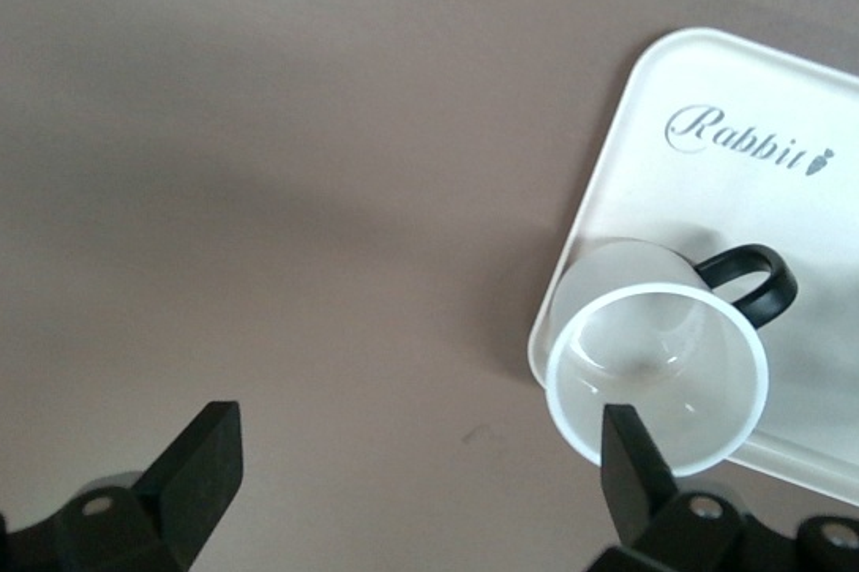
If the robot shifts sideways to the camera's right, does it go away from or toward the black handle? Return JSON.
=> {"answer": "toward"}
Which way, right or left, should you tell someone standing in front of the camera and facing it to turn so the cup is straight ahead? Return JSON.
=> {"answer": "left"}
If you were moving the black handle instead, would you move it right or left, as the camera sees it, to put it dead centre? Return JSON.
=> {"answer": "left"}
